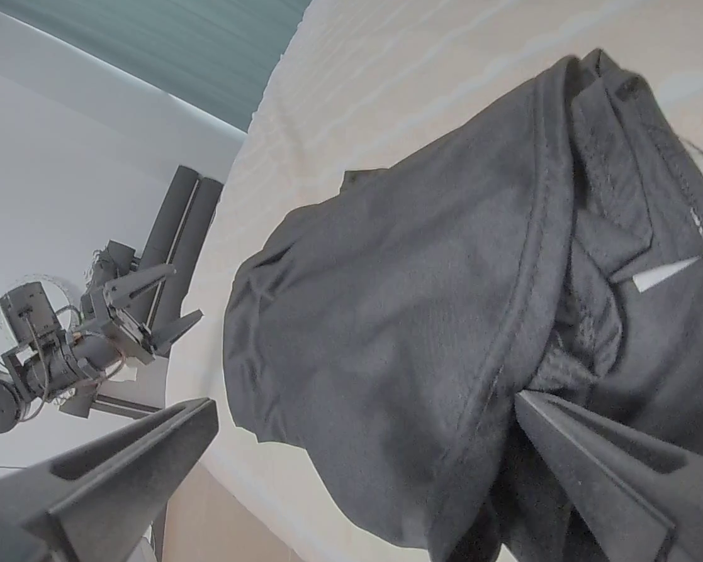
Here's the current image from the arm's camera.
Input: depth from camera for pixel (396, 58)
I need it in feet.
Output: 0.9
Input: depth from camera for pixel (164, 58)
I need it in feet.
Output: 5.2
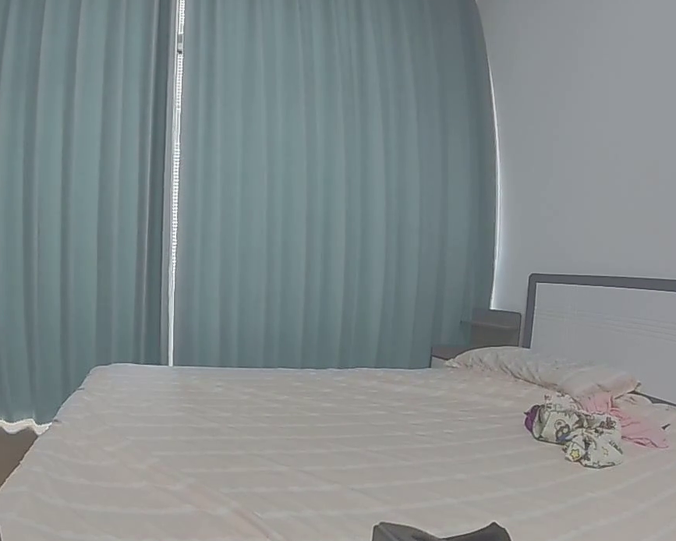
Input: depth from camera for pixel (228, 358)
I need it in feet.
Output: 6.0
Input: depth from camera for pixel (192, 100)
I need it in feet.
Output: 5.9
